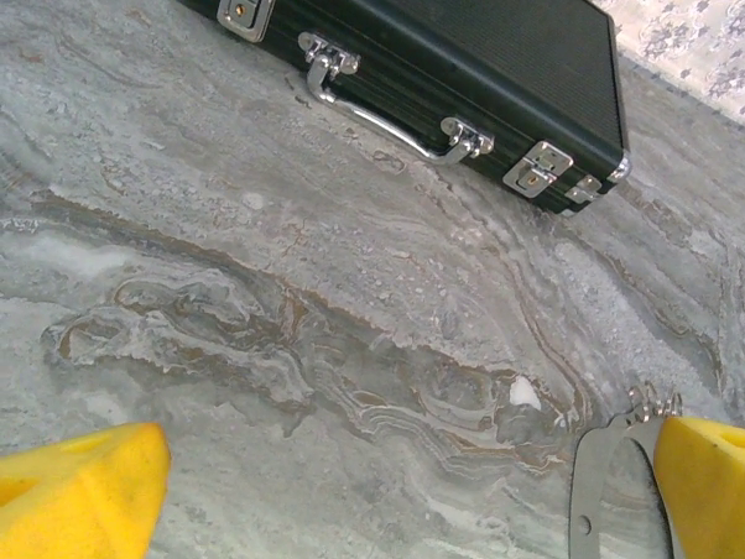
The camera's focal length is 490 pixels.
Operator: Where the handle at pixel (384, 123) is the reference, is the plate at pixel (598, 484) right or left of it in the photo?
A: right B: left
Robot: A: right
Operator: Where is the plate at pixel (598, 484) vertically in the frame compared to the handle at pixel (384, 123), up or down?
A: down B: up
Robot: A: down
